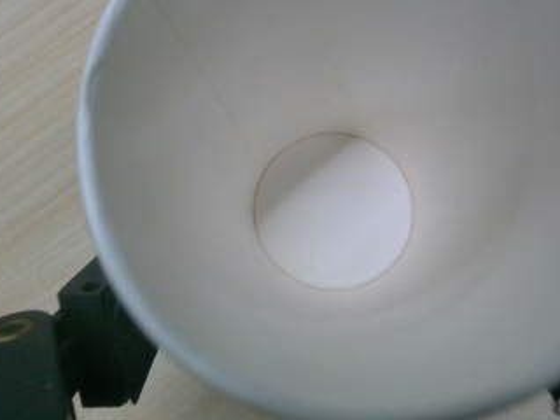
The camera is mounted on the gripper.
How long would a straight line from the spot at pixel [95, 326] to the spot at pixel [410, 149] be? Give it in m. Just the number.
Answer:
0.095
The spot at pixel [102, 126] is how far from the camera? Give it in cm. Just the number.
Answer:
6.5
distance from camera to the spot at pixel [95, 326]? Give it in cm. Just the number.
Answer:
7.0
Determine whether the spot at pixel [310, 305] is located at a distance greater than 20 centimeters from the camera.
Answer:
No.
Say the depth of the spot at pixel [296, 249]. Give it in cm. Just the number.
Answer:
13.1
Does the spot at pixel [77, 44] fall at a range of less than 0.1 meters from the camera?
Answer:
No.
